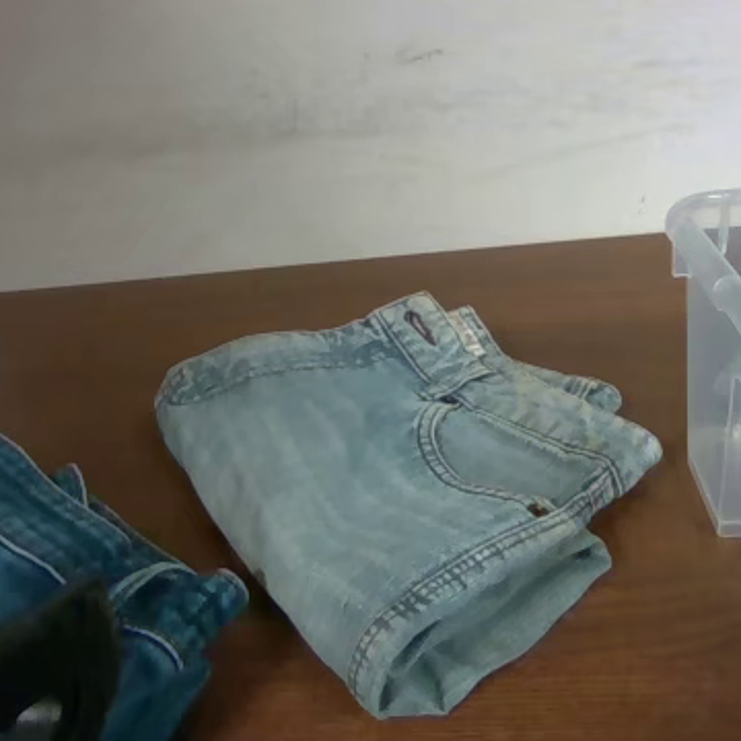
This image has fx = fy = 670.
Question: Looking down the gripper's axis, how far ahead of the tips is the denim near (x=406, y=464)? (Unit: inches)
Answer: 8.2

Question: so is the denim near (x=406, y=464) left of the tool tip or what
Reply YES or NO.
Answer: YES.

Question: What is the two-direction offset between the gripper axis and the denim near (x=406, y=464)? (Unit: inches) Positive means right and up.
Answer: [-0.8, -4.5]

